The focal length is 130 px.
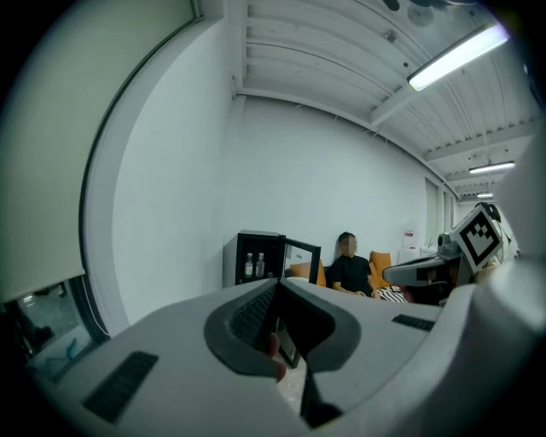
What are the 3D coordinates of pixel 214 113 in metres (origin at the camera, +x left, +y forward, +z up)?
(0.557, 0.906, 0.923)

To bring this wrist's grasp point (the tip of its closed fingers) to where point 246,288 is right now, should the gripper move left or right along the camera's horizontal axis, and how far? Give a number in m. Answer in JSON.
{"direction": "left", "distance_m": 0.030}

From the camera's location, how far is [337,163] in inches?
61.10

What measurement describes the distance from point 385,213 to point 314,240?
1.334 metres

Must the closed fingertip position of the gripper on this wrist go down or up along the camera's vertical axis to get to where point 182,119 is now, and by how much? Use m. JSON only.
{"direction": "up", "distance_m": 0.589}

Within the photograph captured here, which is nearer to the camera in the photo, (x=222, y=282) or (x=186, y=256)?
(x=186, y=256)

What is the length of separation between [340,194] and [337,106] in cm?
127.4

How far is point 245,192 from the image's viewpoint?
4.414 feet

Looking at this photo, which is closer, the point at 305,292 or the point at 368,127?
the point at 305,292

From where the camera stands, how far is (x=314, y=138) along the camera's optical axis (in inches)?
59.26

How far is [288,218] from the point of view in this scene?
1.420 m

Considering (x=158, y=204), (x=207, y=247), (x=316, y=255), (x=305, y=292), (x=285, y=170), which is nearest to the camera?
(x=305, y=292)

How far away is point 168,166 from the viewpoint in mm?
508

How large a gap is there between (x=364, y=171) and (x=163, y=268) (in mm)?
2380

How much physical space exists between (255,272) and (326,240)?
3.005 ft

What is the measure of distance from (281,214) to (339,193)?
81.4 centimetres

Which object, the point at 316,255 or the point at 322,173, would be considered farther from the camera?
the point at 322,173

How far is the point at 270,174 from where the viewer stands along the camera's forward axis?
1397 mm

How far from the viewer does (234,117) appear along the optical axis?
129.4cm

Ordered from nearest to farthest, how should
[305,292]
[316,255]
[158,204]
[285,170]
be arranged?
[305,292] < [158,204] < [316,255] < [285,170]

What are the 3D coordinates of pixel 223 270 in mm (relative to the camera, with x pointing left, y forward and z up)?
(579, 1274, -577)

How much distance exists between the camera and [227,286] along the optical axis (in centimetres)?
128.4

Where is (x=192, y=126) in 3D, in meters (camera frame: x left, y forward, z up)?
(0.543, 0.641, 0.581)

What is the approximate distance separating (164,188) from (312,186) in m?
1.395

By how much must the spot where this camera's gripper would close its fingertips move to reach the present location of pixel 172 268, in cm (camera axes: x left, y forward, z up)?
(61.2, 49.1, -24.7)

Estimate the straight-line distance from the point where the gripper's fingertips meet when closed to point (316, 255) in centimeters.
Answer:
64.5

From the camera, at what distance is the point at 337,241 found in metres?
1.520
